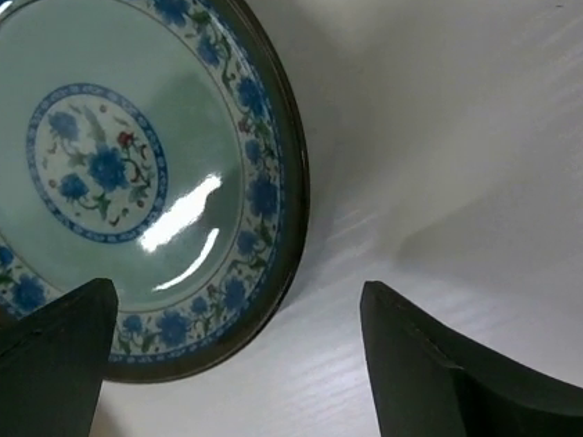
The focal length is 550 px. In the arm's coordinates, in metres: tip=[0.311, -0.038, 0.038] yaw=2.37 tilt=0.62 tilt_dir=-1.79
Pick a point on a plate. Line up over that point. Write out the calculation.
Plate: at (89, 109)
Going straight down, the gripper lands at: (254, 273)
Error right in the picture ≈ -0.057 m
Error up in the picture ≈ 0.045 m
Picture right, in the arm's axes = (cos(yaw), sin(yaw)) = (cos(2.37), sin(2.37)) = (-0.717, 0.697)
Picture up, in the arm's axes = (-sin(yaw), cos(yaw)) = (-0.697, -0.717)
Move = error right · picture right + error up · picture up = -0.057 · (-0.717, 0.697) + 0.045 · (-0.697, -0.717) = (0.010, -0.072) m
Goal = tip + move = (0.311, -0.038) + (0.010, -0.072) = (0.321, -0.110) m
Length of the move = √(0.010² + (-0.072)²) = 0.073 m
Already lined up (within 0.02 m)? 0.073 ≥ 0.02, so no
